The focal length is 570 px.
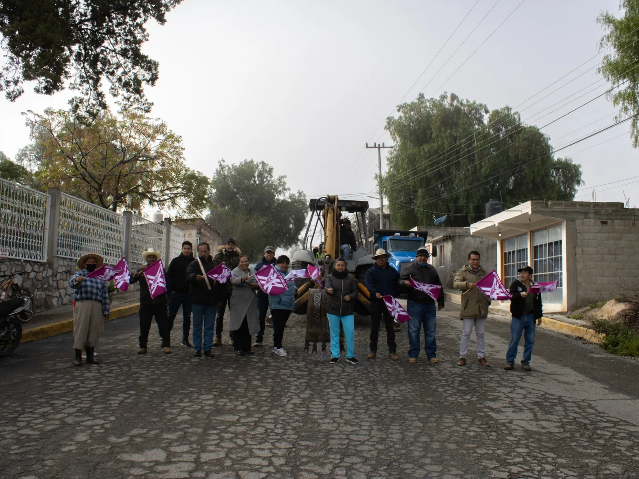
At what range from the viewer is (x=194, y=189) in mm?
30034

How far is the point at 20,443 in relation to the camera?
4526 mm

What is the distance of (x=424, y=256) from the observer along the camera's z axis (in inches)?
362

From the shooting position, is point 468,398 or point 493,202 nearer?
point 468,398

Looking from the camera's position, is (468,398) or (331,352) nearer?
(468,398)

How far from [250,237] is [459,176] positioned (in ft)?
68.2

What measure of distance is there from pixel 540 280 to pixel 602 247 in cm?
283

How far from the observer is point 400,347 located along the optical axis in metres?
10.3

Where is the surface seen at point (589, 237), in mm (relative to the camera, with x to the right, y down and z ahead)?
(8291, -76, 17244)

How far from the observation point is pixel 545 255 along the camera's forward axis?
1905 cm

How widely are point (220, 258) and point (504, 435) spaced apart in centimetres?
633

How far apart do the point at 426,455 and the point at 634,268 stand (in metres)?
15.5

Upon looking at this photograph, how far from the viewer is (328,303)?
8.78 metres

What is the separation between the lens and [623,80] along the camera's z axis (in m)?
16.5

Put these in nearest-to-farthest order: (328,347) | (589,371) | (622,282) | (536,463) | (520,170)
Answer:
(536,463)
(589,371)
(328,347)
(622,282)
(520,170)

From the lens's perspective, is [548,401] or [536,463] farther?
[548,401]

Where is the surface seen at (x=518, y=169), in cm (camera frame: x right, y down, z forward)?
(1436, -507, 4052)

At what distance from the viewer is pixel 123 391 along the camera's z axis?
6.34m

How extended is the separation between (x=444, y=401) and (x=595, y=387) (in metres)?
2.51

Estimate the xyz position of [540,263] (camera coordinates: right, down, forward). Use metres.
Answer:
(7.68, 0.84, 19.55)

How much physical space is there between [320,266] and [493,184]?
31258mm

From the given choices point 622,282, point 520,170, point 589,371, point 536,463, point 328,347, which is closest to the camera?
point 536,463

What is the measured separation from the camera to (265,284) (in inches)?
365
